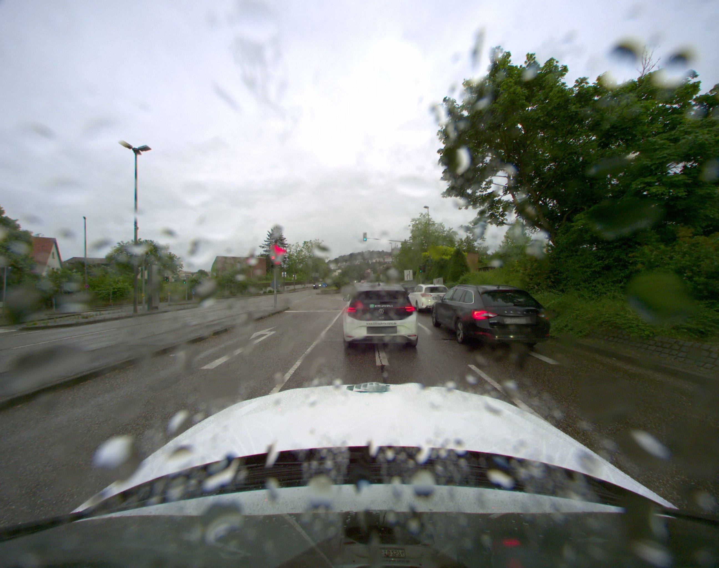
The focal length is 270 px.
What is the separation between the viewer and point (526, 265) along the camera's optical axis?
1118 cm

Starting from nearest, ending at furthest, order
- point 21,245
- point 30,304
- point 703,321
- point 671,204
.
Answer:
point 703,321 → point 671,204 → point 21,245 → point 30,304

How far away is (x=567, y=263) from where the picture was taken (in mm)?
9312

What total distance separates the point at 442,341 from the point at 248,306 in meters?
16.7

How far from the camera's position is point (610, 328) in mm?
6475

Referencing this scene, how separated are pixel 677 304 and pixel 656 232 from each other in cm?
281

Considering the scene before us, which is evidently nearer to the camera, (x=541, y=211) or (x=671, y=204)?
(x=671, y=204)

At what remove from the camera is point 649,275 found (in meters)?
6.97

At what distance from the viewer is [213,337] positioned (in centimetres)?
791

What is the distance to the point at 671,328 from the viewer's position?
5660mm

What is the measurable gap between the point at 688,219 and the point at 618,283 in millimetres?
2679

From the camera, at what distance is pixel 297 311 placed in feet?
49.5

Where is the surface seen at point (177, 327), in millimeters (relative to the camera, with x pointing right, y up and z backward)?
(-7052, -1675, -10173)

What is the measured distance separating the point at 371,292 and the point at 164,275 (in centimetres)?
2776

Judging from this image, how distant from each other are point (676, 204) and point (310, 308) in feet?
50.6

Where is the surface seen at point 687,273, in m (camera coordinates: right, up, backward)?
(7.44, 0.19, -6.20)

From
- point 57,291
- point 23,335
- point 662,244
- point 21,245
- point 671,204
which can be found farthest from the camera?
point 57,291

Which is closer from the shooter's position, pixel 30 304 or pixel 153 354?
pixel 153 354

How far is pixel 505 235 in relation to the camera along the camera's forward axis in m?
47.7

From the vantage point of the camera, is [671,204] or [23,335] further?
[23,335]

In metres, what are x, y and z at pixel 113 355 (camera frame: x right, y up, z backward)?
(-5.05, -1.46, -5.41)

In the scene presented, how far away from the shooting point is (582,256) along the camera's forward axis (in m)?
8.74

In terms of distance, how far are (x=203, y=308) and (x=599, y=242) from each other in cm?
2194
